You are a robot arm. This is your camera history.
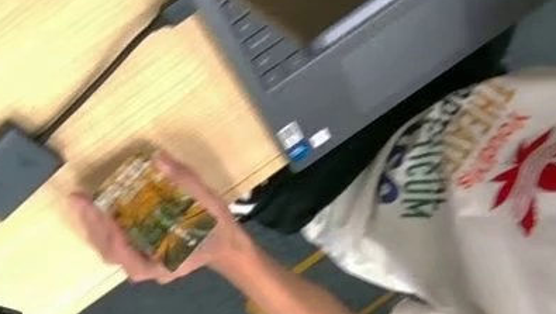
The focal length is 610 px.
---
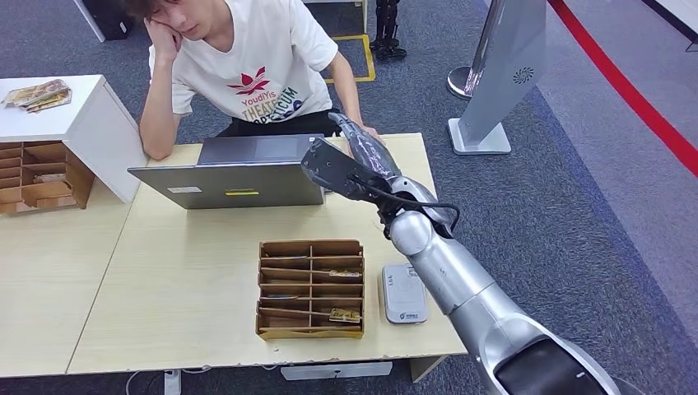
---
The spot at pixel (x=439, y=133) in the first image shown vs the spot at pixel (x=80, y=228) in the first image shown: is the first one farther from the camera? Yes
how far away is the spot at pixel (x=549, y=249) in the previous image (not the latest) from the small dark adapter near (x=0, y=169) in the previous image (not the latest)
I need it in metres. 0.521 m
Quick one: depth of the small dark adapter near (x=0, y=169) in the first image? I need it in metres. 0.422 m
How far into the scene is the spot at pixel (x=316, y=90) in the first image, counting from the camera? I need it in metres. 0.520 m
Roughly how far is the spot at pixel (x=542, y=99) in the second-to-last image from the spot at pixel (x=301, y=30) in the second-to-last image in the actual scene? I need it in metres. 0.633 m
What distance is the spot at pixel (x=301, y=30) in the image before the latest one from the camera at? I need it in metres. 0.184 m
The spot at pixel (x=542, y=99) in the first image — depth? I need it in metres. 0.737 m
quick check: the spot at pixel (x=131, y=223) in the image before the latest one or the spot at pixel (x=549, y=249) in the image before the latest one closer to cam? The spot at pixel (x=131, y=223) in the image before the latest one
